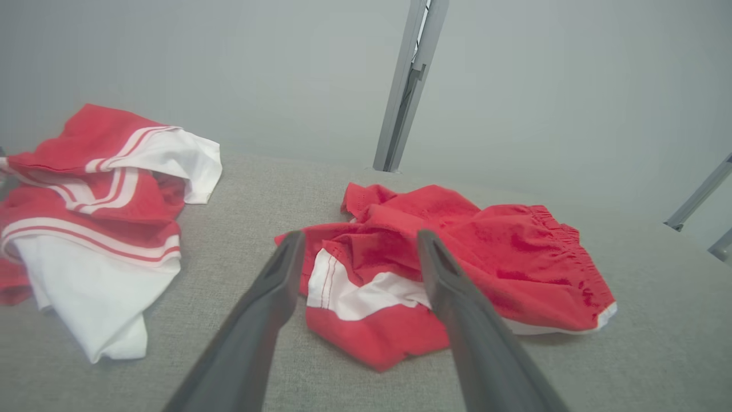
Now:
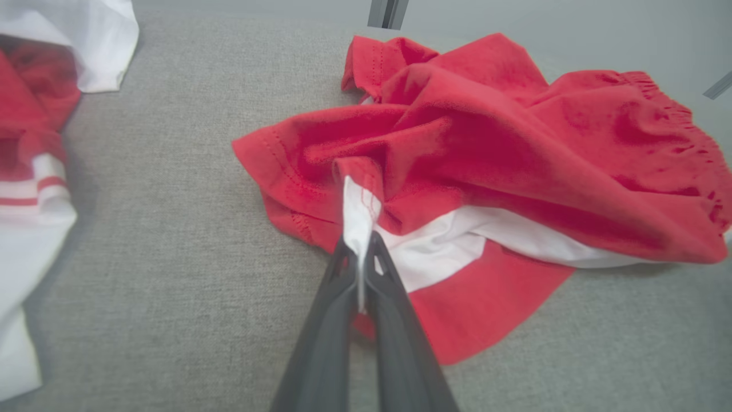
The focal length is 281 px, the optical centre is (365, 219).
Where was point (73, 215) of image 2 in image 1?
[179, 269]
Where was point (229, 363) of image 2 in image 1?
hidden
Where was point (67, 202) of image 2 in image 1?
[178, 261]
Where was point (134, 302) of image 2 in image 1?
[202, 319]
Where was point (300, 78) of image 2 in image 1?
[315, 203]
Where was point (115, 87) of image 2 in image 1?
[205, 202]
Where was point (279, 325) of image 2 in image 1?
[281, 343]
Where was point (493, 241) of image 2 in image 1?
[423, 308]
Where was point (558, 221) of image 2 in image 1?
hidden
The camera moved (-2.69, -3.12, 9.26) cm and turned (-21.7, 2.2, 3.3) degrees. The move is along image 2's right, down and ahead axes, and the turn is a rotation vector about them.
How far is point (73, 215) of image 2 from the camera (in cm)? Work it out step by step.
In image 1: (179, 269)
Lens distortion: too large to triangulate
Depth by eye ≈ 11.2 cm
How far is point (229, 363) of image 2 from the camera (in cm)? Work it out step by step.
In image 1: hidden, so can't triangulate
Depth by eye ≈ 10.4 cm
